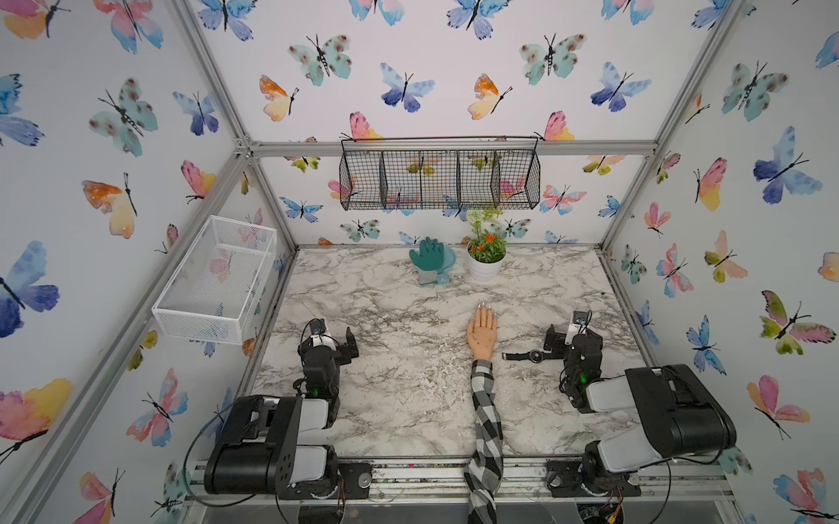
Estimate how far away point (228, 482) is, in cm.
41.4
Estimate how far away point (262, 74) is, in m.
0.825
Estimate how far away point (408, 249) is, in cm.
121.0
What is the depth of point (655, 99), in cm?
87.0
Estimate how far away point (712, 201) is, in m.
0.785
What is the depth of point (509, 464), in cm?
78.8
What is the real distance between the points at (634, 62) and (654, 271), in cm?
57.3
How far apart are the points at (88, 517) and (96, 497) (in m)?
0.027
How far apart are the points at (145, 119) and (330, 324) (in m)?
0.644
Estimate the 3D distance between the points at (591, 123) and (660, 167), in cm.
26.3
